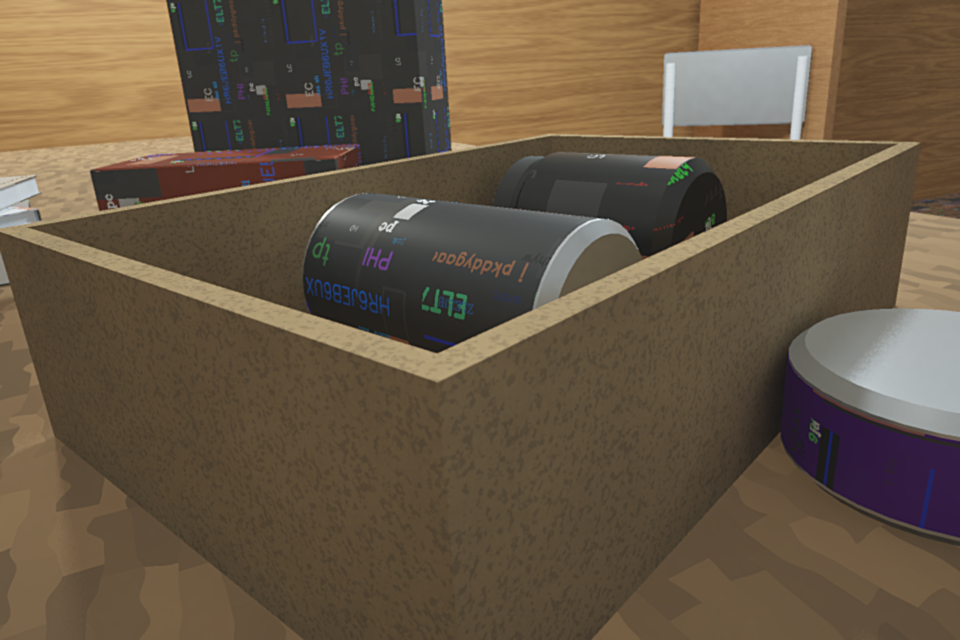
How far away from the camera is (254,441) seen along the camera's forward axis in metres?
0.140

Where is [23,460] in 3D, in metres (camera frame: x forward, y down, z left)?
(0.233, 0.047, 0.153)

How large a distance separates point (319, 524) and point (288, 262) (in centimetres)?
18.7

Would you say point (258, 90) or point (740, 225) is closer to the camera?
point (740, 225)

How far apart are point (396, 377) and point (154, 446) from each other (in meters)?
0.110

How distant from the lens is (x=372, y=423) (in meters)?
0.109

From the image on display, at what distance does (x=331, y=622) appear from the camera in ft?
0.460

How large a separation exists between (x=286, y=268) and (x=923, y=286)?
0.312 meters

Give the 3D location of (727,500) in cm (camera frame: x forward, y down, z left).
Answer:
(19.2, 5.0, -6.8)

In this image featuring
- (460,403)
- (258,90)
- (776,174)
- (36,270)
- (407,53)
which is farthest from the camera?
(258,90)

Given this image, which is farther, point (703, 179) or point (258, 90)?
point (258, 90)

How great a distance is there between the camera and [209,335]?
140 mm

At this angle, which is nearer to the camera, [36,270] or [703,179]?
[36,270]

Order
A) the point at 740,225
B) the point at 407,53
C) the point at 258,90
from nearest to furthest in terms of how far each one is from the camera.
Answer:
the point at 740,225, the point at 407,53, the point at 258,90

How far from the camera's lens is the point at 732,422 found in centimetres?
18.9

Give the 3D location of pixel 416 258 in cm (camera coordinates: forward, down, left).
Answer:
(23.6, -2.1, 2.1)

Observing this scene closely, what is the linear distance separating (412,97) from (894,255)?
274mm

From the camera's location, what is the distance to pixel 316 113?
0.441 m

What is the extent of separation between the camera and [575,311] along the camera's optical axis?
0.120 m

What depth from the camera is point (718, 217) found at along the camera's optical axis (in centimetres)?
33.1

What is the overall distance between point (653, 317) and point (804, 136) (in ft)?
7.489

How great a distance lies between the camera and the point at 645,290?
0.137m
